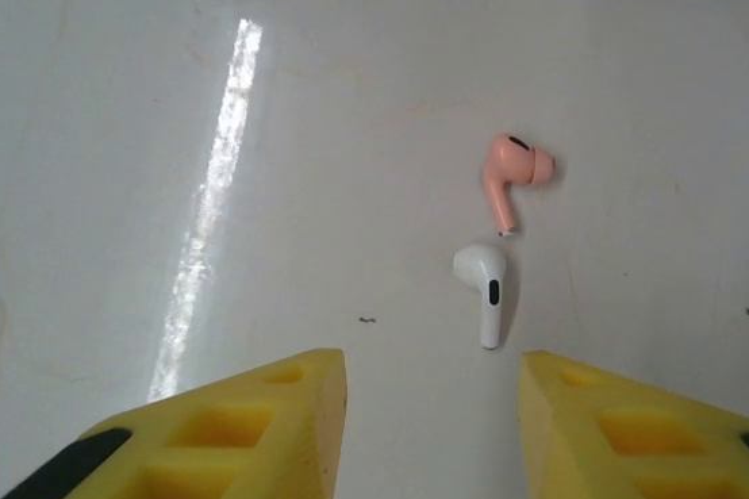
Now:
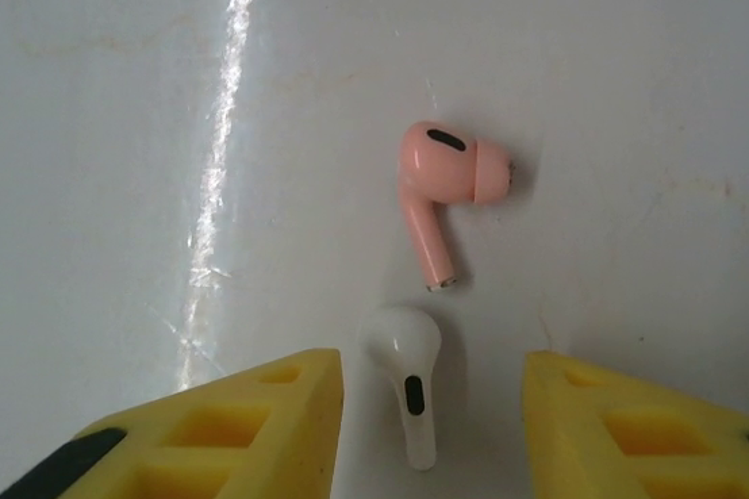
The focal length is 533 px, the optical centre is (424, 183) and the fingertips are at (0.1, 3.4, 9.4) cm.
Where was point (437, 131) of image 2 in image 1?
[514, 138]
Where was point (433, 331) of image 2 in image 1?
[502, 258]
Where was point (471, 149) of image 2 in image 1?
[531, 150]
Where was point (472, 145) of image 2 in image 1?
[532, 148]
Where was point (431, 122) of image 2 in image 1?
[509, 133]
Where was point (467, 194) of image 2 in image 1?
[529, 176]
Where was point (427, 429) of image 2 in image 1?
[496, 319]
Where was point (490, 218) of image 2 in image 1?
[536, 194]
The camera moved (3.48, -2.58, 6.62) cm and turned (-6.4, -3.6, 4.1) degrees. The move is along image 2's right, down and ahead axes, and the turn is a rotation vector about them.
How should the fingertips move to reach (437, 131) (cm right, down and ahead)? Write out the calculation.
In image 1: (514, 138)
Lens distortion: small
Corrected for the turn = (514, 138) rotated by (6.4, 3.6, -4.1) degrees = (545, 68)
Disparity in x = 545 − 437 = 108 px
Pixels from centre = 545 − 424 = 121 px
Depth = (focal length × move right − pixels from centre × move ahead) / disparity = (533 × 3.48 − 121 × 6.62) / 108 = (1854.84 − 801.02) / 108 = 1053.82 / 108 = 9.8 cm
Right of the camera = (x − centre x) × depth / focal length = (437 − 424) × 9.8 / 533 = 0.2 cm
Down from the camera = (y − centre y) × depth / focal length = (131 − 183) × 9.8 / 533 = -1.0 cm
Offset = (right, down, depth) − fingertips = (0.2, -1.0, 9.8) − (0.1, 3.4, 9.4) = (0.1, -4.4, 0.4) cm
Would the fingertips close on that exact spot? no
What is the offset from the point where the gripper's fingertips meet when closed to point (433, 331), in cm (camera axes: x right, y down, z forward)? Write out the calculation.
In image 1: (502, 258)
Lens distortion: small
Corrected for the turn = (502, 258) rotated by (6.4, 3.6, -4.1) degrees = (539, 192)
Disparity in y = 192 − 331 = -139 px
Pixels from centre = 192 − 183 = 9 px
Depth = (focal length × move down − pixels from centre × move ahead) / disparity = (533 × (-2.58) − 9 × 6.62) / (-139) = (-1375.14 − 59.58) / (-139) = -1434.72 / (-139) = 10.3 cm
Right of the camera = (x − centre x) × depth / focal length = (433 − 424) × 10.3 / 533 = 0.2 cm
Down from the camera = (y − centre y) × depth / focal length = (331 − 183) × 10.3 / 533 = 2.9 cm
Offset = (right, down, depth) − fingertips = (0.2, 2.9, 10.3) − (0.1, 3.4, 9.4) = (0.1, -0.5, 0.9) cm
Would the fingertips close on that exact spot? maybe
